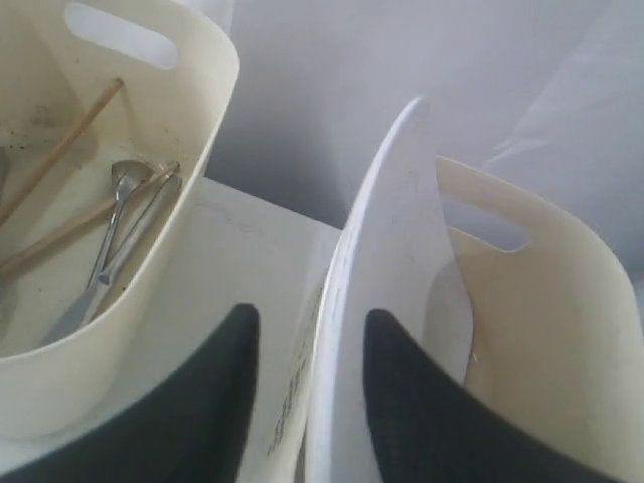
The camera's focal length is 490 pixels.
What depth does the camera see the point at (91, 71) at? roughly 34.5 centimetres
Would you say the point at (277, 124) is behind the point at (459, 84), depth-wise, from the camera's view? Write 1 for yes and 0 for no. 1
So how far away from us is the point at (177, 56) in this picture? roughly 32.5 centimetres
What's the camera depth reading for the point at (506, 119)? roughly 38.8 centimetres
Based on this photo, what's the distance between the point at (506, 119) and the point at (277, 124)? roughly 18.8 centimetres
